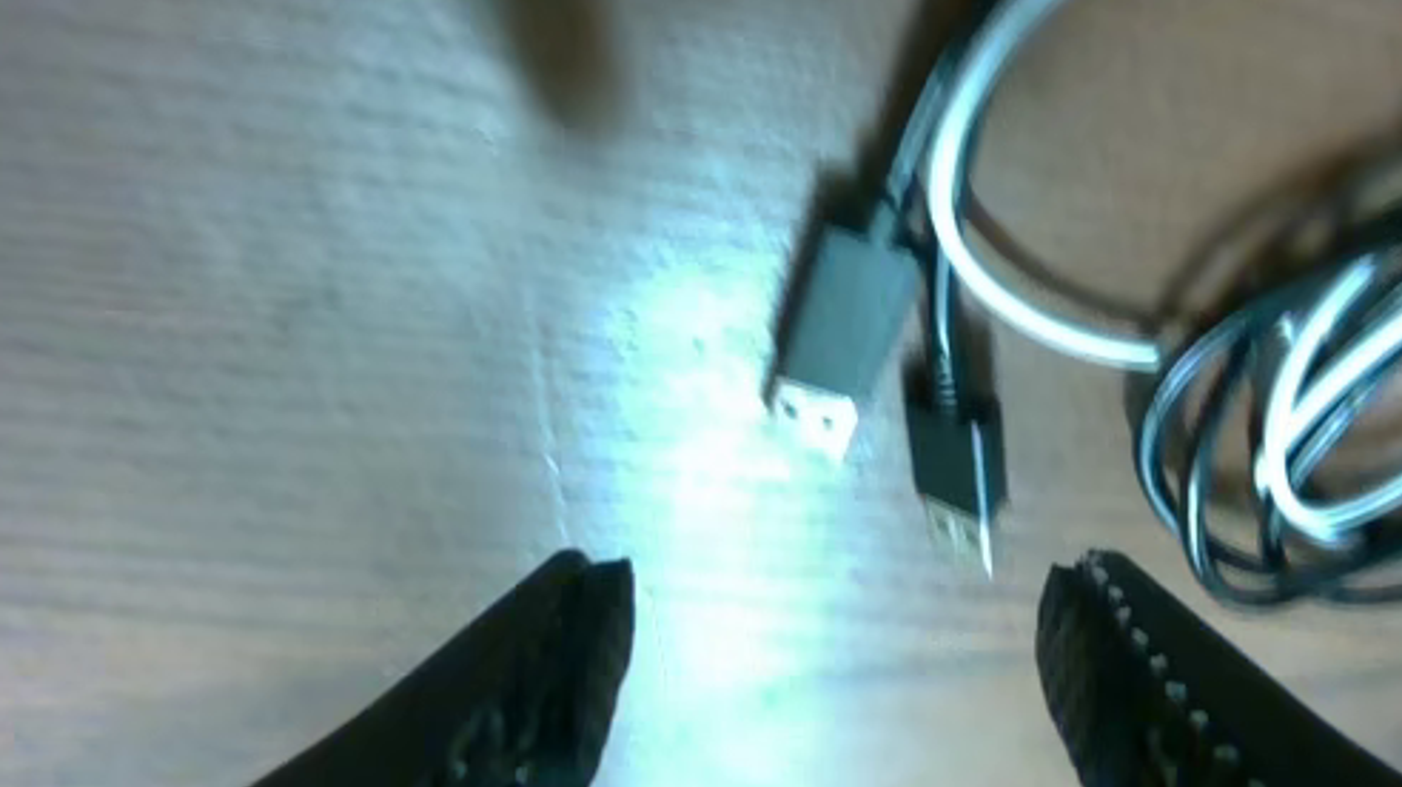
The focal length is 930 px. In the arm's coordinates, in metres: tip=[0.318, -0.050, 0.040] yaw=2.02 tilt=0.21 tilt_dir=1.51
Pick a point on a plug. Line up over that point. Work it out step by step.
Plug: at (856, 286)
Spot straight below the gripper: (774, 322)
Gap right in the picture ~ 0.012 m
Gap up in the picture ~ 0.006 m
Picture right, in the arm's axes = (cos(yaw), sin(yaw)) = (cos(2.02), sin(2.02)) = (-0.434, 0.901)
Picture up, in the arm's axes = (-sin(yaw), cos(yaw)) = (-0.901, -0.434)
Move = gap right * picture right + gap up * picture up = 0.012 * (-0.434, 0.901) + 0.006 * (-0.901, -0.434) = (-0.011, 0.008) m
Target = tip + move = (0.318, -0.050) + (-0.011, 0.008) = (0.307, -0.042) m
Distance to move = sqrt((-0.011)**2 + 0.008**2) = 0.014 m
Lined up already (within 0.02 m)? 0.014 < 0.02, so yes
